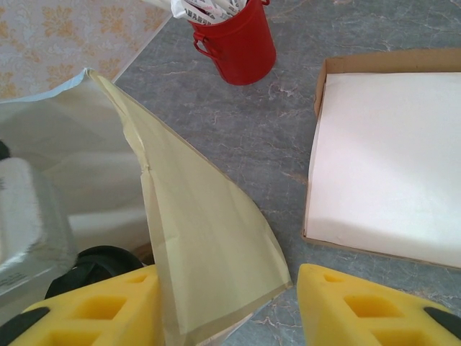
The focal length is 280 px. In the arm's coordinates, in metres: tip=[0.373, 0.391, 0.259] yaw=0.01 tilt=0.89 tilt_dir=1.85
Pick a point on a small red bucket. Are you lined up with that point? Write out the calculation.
Small red bucket: pixel (239, 45)
Spot straight below the gripper: (305, 283)
Error right in the image ≈ -0.044 m
Error up in the image ≈ 0.274 m
Image right, in the arm's axes = (cos(yaw), sin(yaw)) = (cos(0.01), sin(0.01)) = (1.000, 0.010)
Image up, in the arm's axes = (-sin(yaw), cos(yaw)) = (-0.010, 1.000)
Move = error right * image right + error up * image up = -0.044 * (1.000, 0.010) + 0.274 * (-0.010, 1.000) = (-0.047, 0.274) m
Goal = tip + move = (0.373, 0.391) + (-0.047, 0.274) = (0.326, 0.665) m
Length of the move = sqrt((-0.047)^2 + 0.274^2) = 0.278 m
Lined up (within 0.02 m)? 0.278 >= 0.02, so no
